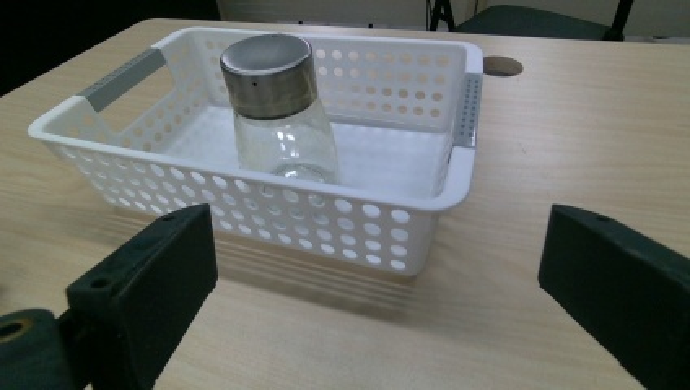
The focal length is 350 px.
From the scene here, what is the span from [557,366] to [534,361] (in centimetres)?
1.0

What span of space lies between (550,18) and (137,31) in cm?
105.2

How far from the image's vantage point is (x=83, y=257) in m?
0.239

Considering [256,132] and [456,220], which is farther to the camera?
[456,220]

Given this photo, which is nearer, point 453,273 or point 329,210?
point 329,210

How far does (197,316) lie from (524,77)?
0.375 m

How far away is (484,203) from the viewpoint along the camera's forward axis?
25.0cm

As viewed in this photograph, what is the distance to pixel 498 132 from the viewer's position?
30.8cm

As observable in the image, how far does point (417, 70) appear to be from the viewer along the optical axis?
0.279 m

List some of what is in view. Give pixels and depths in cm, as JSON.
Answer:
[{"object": "dull metal lid", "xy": [277, 104], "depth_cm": 18.8}, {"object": "white perforated basket", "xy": [423, 236], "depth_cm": 17.3}]

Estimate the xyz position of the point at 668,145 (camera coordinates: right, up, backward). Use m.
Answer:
(0.260, 0.041, -0.281)

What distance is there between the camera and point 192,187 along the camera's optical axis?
0.205 meters

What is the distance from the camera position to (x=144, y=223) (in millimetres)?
257

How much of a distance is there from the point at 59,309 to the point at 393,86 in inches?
10.99

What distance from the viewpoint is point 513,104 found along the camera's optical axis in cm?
33.5

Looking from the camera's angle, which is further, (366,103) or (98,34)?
(98,34)

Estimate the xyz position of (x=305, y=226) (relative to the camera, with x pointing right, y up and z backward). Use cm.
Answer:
(-2.1, -1.7, -19.8)

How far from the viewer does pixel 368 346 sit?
185 millimetres
